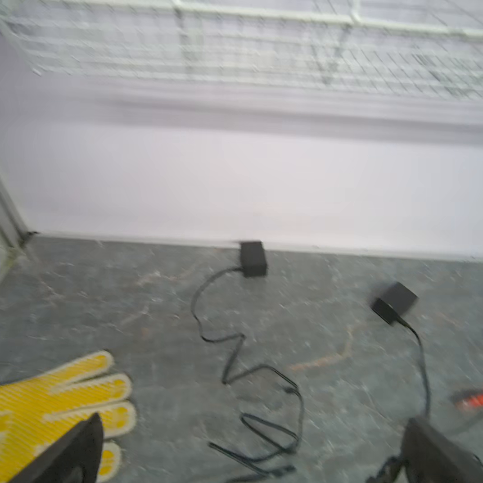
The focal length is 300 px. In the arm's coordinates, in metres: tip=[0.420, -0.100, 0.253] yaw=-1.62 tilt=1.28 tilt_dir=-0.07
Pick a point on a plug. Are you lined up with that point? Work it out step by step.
Plug: pixel (252, 254)
Spot straight below the gripper: below the image
Gap right in the image ≈ 0.033 m
Gap up in the image ≈ 0.308 m
Image right, in the arm's axes = (cos(yaw), sin(yaw)) = (cos(-1.62), sin(-1.62)) = (-0.049, -0.999)
Image up, in the arm's axes = (-sin(yaw), cos(yaw)) = (0.999, -0.049)
Move = gap right · image right + gap up · image up = 0.033 · (-0.049, -0.999) + 0.308 · (0.999, -0.049) = (0.306, -0.048) m
Target = tip + move = (0.420, -0.100) + (0.306, -0.048) = (0.726, -0.148) m
Length of the move = √(0.306² + (-0.048)²) = 0.310 m
Lined up (within 0.02 m)? 0.310 ≥ 0.02, so no
